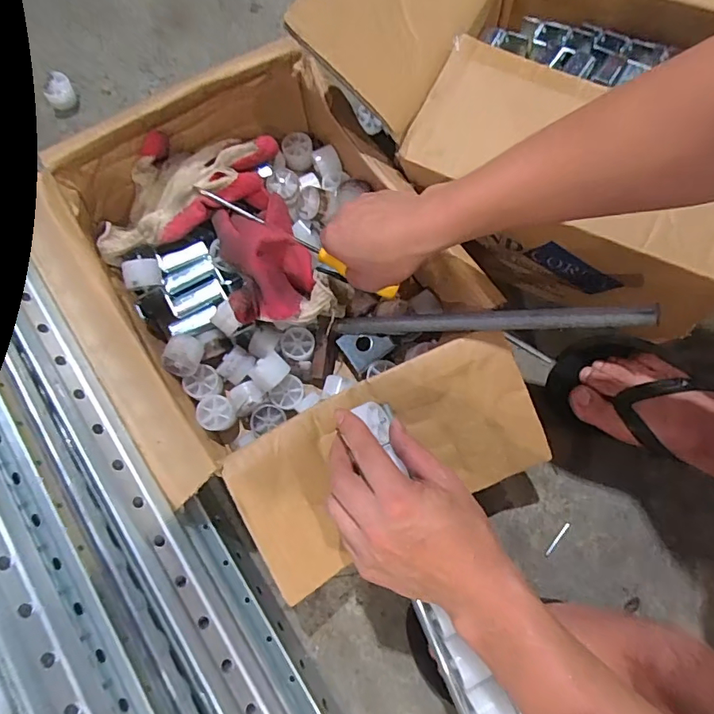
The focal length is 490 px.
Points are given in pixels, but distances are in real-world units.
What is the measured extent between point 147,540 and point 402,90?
445mm

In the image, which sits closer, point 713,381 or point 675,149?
point 675,149

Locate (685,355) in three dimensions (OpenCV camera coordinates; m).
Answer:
(0.362, -0.002, 0.536)

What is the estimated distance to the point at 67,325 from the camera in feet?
1.463

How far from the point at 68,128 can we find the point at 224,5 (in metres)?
0.279

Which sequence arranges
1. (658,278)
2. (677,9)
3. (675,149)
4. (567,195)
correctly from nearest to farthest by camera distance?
1. (675,149)
2. (567,195)
3. (658,278)
4. (677,9)

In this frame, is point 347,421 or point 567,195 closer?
point 567,195

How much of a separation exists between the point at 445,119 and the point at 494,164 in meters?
0.146

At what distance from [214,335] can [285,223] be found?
0.135 meters

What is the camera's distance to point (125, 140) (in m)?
0.476

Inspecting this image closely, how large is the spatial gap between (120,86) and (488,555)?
70.7 centimetres

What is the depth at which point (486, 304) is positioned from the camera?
41.5 cm

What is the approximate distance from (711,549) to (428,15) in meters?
0.591

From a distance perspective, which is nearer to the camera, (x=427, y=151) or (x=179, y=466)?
(x=179, y=466)

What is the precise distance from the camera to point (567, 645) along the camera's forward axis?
11.04 inches

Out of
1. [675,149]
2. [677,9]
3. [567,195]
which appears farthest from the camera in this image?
[677,9]

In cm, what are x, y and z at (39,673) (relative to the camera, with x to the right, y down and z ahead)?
(-20.9, 20.8, 31.9)

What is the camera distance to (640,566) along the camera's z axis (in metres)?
0.467

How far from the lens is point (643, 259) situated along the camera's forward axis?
1.296ft

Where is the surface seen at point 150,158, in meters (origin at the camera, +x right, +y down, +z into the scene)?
(-0.210, -0.202, 0.494)

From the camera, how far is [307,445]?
40.0 centimetres

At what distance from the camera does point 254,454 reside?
0.384 metres

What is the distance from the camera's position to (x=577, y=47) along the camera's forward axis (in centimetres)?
50.1
